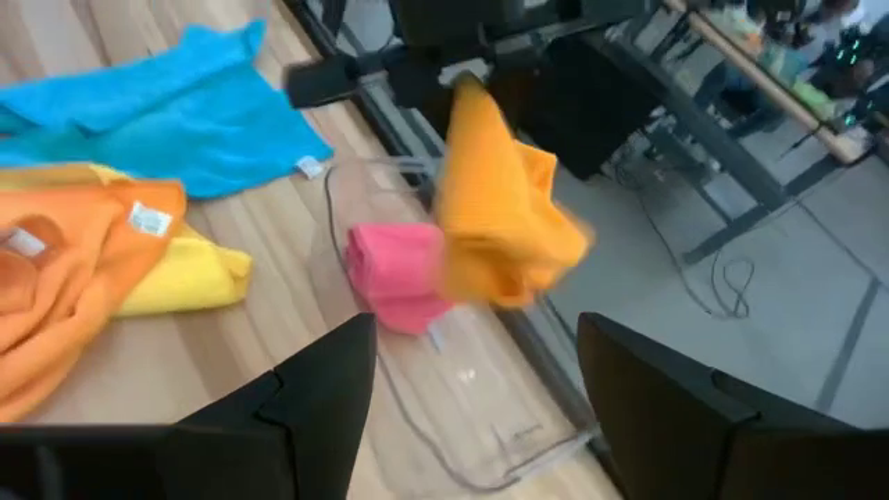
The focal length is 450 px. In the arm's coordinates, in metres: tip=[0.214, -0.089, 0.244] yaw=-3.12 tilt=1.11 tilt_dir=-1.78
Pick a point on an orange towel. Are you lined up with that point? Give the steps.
Orange towel: at (500, 209)
Where the gripper would land if lowered straight down: below the image
Offset right in the image ~ 0.036 m
Offset up in the image ~ 0.092 m
Image right, in the arm's axes = (cos(yaw), sin(yaw)) = (cos(-3.12), sin(-3.12)) = (-1.000, -0.022)
Image up, in the arm's axes = (-sin(yaw), cos(yaw)) = (0.022, -1.000)
Move = offset right * image right + offset up * image up = 0.036 * (-1.000, -0.022) + 0.092 * (0.022, -1.000) = (-0.034, -0.093) m
Target = tip + move = (0.214, -0.089) + (-0.034, -0.093) = (0.180, -0.182) m
Length of the move = sqrt((-0.034)**2 + (-0.093)**2) = 0.099 m
Lined up (within 0.02 m)? 0.099 >= 0.02, so no
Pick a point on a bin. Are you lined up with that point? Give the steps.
Bin: at (479, 417)
Where the gripper would land if lowered straight down: below the image
Offset right in the image ~ 0.151 m
Offset up in the image ~ 0.092 m
Image right, in the arm's axes = (cos(yaw), sin(yaw)) = (cos(-3.12), sin(-3.12)) = (-1.000, -0.022)
Image up, in the arm's axes = (-sin(yaw), cos(yaw)) = (0.022, -1.000)
Move = offset right * image right + offset up * image up = 0.151 * (-1.000, -0.022) + 0.092 * (0.022, -1.000) = (-0.149, -0.095) m
Target = tip + move = (0.214, -0.089) + (-0.149, -0.095) = (0.065, -0.184) m
Length of the move = sqrt((-0.149)**2 + (-0.095)**2) = 0.177 m
Lined up (within 0.02 m)? 0.177 >= 0.02, so no
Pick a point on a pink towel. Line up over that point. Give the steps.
Pink towel: at (396, 278)
Where the gripper would land if lowered straight down: below the image
Offset right in the image ~ 0.043 m
Offset up in the image ~ 0.169 m
Image right, in the arm's axes = (cos(yaw), sin(yaw)) = (cos(-3.12), sin(-3.12)) = (-1.000, -0.022)
Image up, in the arm's axes = (-sin(yaw), cos(yaw)) = (0.022, -1.000)
Move = offset right * image right + offset up * image up = 0.043 * (-1.000, -0.022) + 0.169 * (0.022, -1.000) = (-0.039, -0.170) m
Target = tip + move = (0.214, -0.089) + (-0.039, -0.170) = (0.175, -0.259) m
Length of the move = sqrt((-0.039)**2 + (-0.170)**2) = 0.174 m
Lined up already (within 0.02 m)? 0.174 >= 0.02, so no
